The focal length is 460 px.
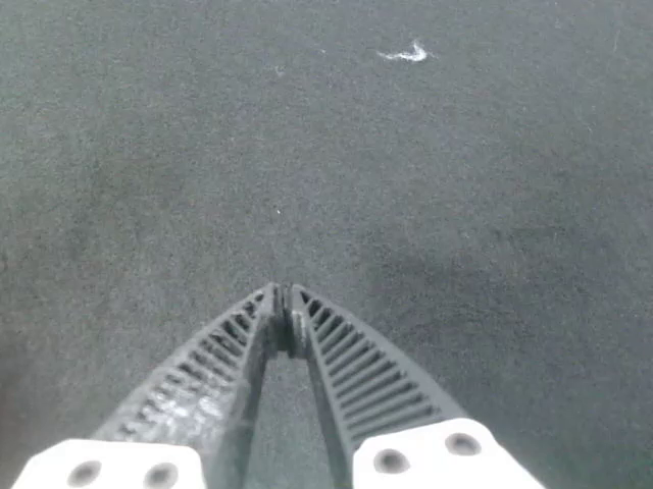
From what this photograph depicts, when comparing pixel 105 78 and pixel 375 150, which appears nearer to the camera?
pixel 375 150

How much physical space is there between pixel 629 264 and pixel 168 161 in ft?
0.688

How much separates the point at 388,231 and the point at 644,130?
12.6cm

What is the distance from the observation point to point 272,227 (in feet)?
0.687

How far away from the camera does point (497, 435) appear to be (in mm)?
167

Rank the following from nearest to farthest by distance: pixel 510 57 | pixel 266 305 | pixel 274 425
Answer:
pixel 266 305 < pixel 274 425 < pixel 510 57

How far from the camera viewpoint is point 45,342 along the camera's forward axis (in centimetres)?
19.9

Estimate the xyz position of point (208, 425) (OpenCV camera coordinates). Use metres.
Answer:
(-0.020, 0.034, 0.085)

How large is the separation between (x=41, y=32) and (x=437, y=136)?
0.789 ft

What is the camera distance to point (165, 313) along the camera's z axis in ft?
0.650

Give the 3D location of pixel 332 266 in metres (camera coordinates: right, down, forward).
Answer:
(0.005, 0.013, 0.199)

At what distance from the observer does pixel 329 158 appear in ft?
0.724

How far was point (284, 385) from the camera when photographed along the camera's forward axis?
0.595 ft

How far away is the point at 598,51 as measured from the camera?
0.754 feet

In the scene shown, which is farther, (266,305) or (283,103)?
(283,103)

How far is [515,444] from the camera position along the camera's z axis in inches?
6.52

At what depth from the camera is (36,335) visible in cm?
20.1

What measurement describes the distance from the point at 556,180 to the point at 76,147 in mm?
233

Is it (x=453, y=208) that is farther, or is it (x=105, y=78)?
(x=105, y=78)

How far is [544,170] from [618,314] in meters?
0.067

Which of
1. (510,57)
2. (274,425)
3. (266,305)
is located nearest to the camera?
(266,305)

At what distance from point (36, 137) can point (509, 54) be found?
248mm

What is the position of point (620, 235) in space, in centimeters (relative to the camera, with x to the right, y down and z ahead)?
(12.4, -0.1, 19.2)
